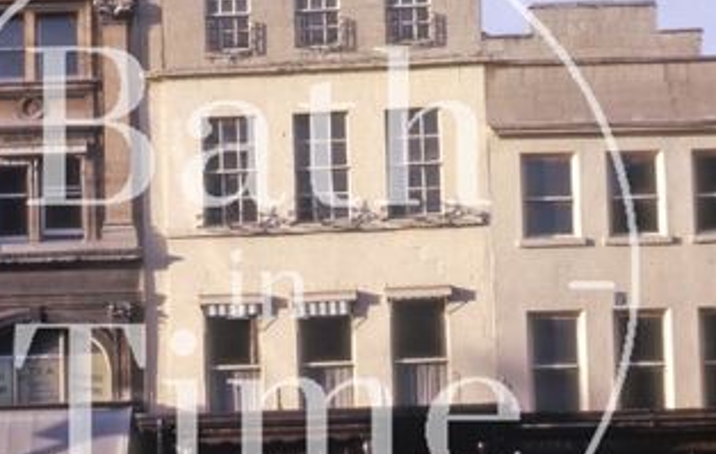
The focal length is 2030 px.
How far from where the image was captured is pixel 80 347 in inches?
1452

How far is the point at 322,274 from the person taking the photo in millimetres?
36816

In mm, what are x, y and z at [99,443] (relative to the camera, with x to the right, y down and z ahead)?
(-4573, 3827, 35611)

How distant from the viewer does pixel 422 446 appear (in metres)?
36.5

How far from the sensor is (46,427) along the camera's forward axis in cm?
3586

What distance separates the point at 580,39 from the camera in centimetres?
3903

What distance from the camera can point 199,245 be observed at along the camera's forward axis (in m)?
37.0

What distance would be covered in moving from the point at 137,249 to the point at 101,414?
3.10 m

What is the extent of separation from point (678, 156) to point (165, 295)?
381 inches

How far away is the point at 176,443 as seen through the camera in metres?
36.2

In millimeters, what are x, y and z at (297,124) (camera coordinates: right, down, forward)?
(-1109, -1879, 37282)

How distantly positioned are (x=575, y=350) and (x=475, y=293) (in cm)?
209

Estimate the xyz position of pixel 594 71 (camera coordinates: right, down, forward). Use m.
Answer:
(4.32, -2.84, 37.60)

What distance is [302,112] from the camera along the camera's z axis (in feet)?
122

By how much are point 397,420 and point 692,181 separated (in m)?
6.91

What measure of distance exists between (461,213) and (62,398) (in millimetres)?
7971

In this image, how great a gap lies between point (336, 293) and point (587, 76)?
6.11 meters

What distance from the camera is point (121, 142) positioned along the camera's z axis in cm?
3734
